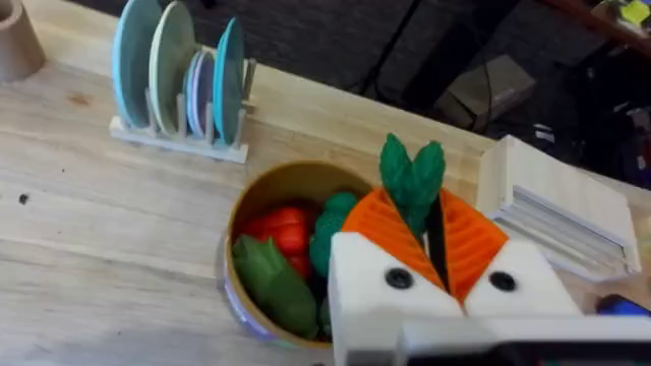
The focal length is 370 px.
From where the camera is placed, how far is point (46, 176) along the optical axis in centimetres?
31.8

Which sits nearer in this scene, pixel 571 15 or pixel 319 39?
pixel 571 15

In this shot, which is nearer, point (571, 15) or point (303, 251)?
point (303, 251)

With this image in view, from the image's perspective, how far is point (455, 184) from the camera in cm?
46.7

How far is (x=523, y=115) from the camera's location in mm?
2113

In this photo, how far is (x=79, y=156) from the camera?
335mm

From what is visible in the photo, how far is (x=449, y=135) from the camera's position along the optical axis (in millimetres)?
506

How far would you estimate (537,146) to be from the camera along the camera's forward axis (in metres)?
2.014

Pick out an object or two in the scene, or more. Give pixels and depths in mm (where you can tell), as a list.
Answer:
- plate rack (182, 117): 332 mm
- brown cup (15, 44): 326 mm
- bucket (241, 218): 276 mm
- vegetable (412, 176)

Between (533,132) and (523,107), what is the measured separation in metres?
0.181

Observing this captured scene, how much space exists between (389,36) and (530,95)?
90.7cm

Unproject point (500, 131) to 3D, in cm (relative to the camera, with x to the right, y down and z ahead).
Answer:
(95.3, -29.4, 198.1)

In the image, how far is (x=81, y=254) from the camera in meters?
0.298

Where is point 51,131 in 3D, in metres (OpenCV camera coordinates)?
(-0.248, -0.050, 0.338)

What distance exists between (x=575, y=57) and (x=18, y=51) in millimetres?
3198

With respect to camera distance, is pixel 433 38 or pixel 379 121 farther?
pixel 433 38

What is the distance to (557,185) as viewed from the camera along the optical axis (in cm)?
44.6

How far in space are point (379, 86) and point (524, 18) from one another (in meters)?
1.608
